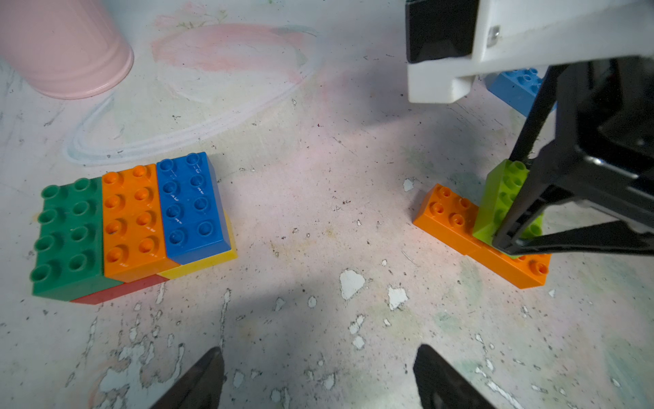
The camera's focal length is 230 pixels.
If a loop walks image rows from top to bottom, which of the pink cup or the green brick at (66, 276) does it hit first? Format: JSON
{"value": "the pink cup"}
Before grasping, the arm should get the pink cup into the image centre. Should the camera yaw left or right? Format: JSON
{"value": "left"}
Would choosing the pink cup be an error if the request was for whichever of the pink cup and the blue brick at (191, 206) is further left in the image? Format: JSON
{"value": "no"}
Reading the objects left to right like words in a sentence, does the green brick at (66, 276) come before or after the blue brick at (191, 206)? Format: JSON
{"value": "before"}
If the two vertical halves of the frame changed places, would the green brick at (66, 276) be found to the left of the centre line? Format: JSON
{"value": "no"}
